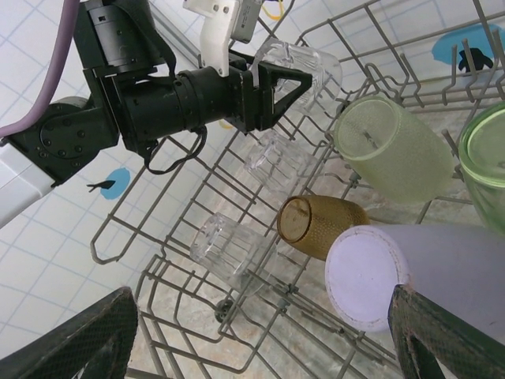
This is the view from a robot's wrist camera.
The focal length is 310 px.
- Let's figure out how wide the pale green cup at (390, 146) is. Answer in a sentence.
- The width across the pale green cup at (390, 146) works out to 2.6 inches.
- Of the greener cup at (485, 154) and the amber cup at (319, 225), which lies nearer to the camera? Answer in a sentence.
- Comparing the greener cup at (485, 154) with the amber cup at (319, 225), the nearer to the camera is the greener cup.
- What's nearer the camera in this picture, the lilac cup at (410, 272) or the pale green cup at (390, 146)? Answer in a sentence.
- Comparing the lilac cup at (410, 272) with the pale green cup at (390, 146), the nearer to the camera is the lilac cup.
